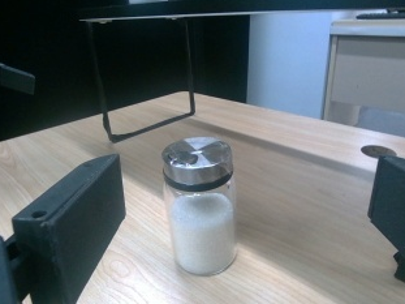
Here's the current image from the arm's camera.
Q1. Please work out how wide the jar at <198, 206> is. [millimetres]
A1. Something like 74 millimetres.

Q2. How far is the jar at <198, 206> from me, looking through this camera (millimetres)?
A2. Depth: 288 millimetres.

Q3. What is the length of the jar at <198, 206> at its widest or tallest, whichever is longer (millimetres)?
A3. Approximately 154 millimetres.

